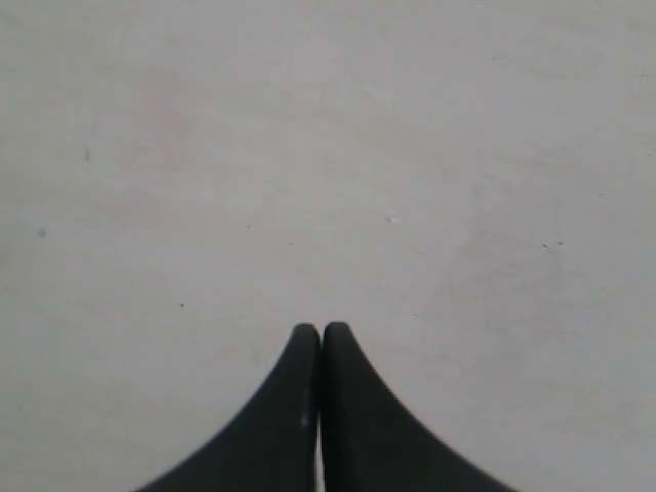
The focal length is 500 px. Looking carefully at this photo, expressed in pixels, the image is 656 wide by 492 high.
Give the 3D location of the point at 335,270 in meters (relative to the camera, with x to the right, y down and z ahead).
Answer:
(0.005, 0.027, 0.304)

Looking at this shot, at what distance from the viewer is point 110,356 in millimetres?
274

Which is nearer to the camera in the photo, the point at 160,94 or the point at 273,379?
the point at 273,379

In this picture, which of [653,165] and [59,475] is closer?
[59,475]

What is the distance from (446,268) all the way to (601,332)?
0.107 metres

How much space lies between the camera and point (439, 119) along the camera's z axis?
338mm

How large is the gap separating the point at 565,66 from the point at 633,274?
0.152 meters

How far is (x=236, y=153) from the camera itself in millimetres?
311

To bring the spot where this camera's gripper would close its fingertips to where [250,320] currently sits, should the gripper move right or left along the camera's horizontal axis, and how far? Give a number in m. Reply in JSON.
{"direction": "left", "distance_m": 0.043}

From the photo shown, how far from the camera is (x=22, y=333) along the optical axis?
0.884ft

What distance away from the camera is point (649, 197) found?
0.349 meters

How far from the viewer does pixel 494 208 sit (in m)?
0.329

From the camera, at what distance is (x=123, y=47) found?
31.6 cm

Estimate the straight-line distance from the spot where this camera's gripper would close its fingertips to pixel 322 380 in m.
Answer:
0.025

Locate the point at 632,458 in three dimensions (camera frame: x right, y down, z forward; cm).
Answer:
(18.5, 14.1, 30.7)

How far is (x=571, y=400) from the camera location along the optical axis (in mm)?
309

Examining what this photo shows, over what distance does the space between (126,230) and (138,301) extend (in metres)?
0.042

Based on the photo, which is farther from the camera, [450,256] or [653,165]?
[653,165]

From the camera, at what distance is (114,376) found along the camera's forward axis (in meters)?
0.272

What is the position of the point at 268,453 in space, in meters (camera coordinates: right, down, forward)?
(-0.008, 0.030, 0.067)

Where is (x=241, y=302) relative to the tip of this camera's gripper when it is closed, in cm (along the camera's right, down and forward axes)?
(-4.9, 1.3, 17.1)

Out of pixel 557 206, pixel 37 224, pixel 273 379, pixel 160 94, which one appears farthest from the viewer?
pixel 557 206

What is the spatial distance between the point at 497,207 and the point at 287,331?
0.516 feet

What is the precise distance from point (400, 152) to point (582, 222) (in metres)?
0.130

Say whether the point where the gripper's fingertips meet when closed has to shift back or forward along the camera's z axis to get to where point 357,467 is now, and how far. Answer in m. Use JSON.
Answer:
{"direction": "back", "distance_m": 0.057}

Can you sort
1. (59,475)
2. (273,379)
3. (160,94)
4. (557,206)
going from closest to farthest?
(273,379) < (59,475) < (160,94) < (557,206)
